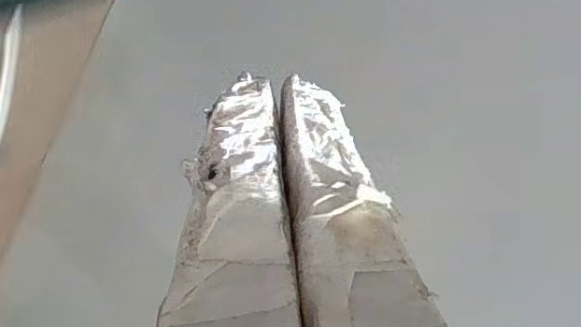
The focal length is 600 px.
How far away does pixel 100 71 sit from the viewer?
0.641m

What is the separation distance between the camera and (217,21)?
1.886 feet

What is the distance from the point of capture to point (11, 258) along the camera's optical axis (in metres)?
0.680

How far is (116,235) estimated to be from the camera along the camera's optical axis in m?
0.608

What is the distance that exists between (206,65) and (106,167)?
0.519 feet

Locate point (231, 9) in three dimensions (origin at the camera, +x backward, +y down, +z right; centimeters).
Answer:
(-56.8, -14.7, -5.8)

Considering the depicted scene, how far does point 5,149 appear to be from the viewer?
2.012 ft

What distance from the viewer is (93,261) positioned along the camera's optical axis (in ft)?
2.030

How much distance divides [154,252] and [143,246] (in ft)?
0.055

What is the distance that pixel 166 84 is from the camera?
59.6cm

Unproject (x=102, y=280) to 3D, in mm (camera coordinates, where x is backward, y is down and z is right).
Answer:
(-612, 122, -196)

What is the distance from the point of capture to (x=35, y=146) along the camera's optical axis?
64.2 centimetres

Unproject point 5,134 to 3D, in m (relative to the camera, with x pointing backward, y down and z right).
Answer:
(-0.605, -0.030, -0.301)

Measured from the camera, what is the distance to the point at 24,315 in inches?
26.02
